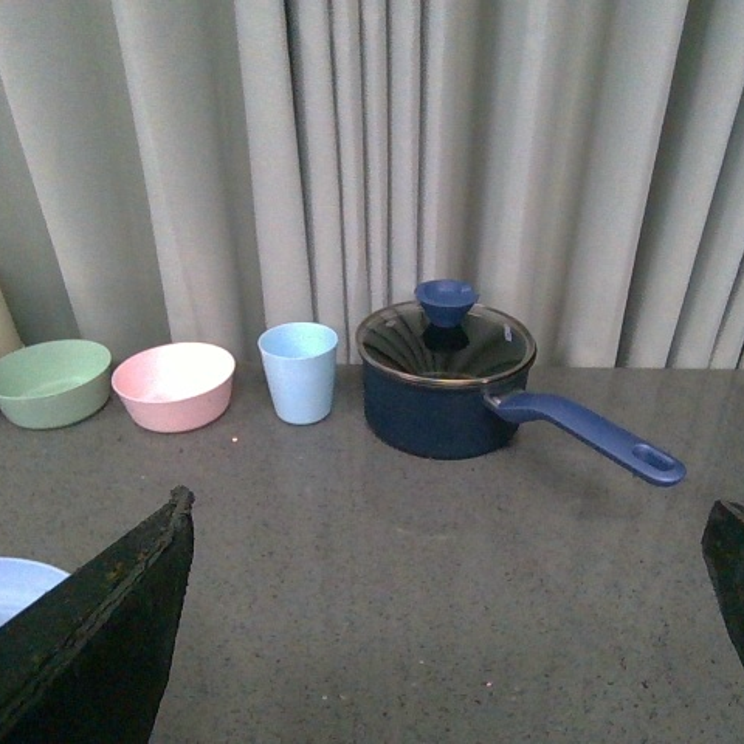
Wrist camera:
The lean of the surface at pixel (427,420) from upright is 7 deg.
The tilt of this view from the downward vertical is 62 deg.
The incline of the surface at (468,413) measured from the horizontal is 82 deg.
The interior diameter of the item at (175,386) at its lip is 0.113m.
